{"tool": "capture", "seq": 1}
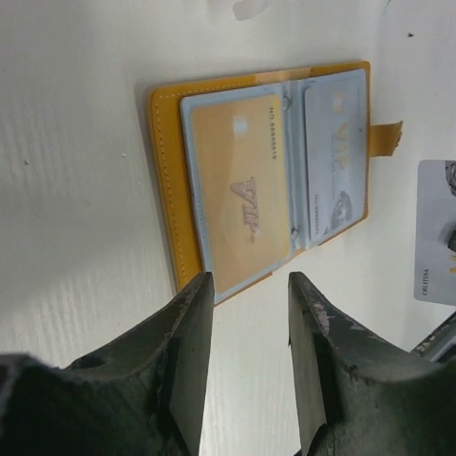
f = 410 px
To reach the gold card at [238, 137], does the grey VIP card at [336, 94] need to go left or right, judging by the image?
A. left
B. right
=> A
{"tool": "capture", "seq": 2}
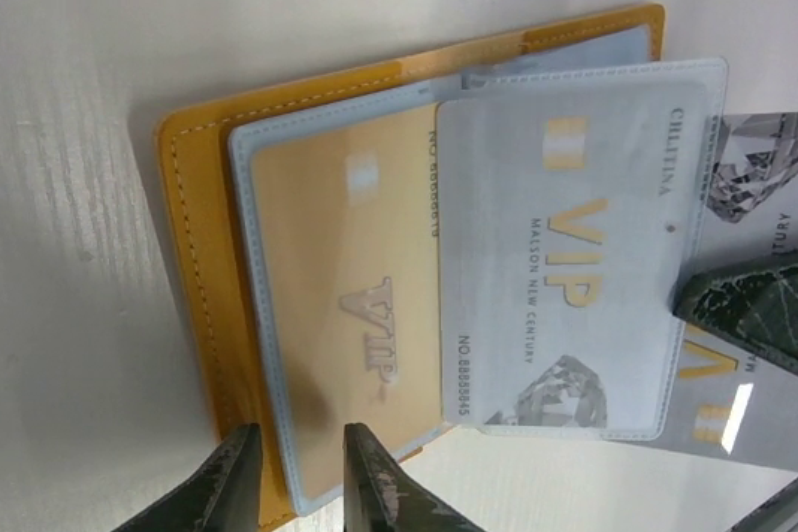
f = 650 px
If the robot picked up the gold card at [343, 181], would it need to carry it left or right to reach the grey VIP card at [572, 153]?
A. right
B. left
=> A
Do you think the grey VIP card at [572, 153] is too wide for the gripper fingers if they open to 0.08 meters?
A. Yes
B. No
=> B
